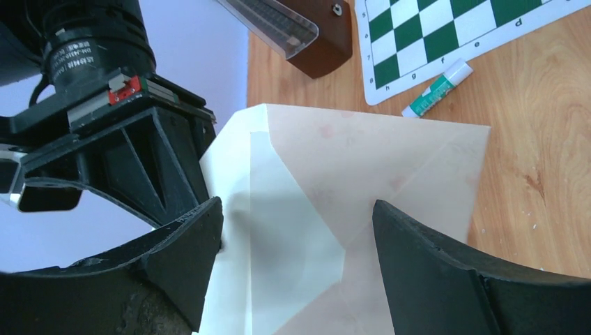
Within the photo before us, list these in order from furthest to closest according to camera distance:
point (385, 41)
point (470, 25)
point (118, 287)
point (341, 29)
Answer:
point (341, 29)
point (385, 41)
point (470, 25)
point (118, 287)

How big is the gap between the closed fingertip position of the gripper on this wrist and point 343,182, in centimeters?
2.6

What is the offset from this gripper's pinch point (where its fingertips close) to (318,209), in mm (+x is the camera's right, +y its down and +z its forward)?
(10, 2, 1)

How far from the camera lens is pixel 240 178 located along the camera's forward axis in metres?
0.149

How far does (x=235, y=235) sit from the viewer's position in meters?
0.153

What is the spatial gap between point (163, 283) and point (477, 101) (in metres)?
0.329

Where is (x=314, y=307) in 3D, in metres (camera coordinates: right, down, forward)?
(0.007, 0.071, 0.155)

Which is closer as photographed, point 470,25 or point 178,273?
point 178,273

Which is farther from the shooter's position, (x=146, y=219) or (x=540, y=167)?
(x=540, y=167)

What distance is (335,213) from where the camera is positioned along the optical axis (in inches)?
6.02

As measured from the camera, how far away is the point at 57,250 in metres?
0.454

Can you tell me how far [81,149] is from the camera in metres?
0.161

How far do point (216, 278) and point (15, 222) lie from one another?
459mm

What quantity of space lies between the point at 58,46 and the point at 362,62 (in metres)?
0.363

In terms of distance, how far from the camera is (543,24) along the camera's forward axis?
271mm

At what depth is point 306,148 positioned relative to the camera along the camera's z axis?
0.148 meters

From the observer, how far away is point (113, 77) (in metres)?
0.144

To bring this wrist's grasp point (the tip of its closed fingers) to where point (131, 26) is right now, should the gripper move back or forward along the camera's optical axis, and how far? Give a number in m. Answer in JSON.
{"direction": "forward", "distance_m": 0.040}

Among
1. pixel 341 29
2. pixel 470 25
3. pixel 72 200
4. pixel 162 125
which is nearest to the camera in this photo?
pixel 162 125

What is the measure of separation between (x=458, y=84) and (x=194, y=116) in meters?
0.281

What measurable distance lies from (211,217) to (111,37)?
0.426 ft

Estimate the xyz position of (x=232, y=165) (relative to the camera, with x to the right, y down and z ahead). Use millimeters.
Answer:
(-35, -2, 153)

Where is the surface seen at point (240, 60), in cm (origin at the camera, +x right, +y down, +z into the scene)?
(-15.2, -27.4, 74.9)

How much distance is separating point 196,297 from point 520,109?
12.21 inches

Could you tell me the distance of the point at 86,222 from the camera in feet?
1.588

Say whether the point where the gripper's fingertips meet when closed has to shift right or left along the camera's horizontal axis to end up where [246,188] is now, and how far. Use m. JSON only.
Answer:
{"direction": "left", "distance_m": 0.025}

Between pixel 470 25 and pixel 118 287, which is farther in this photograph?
pixel 470 25
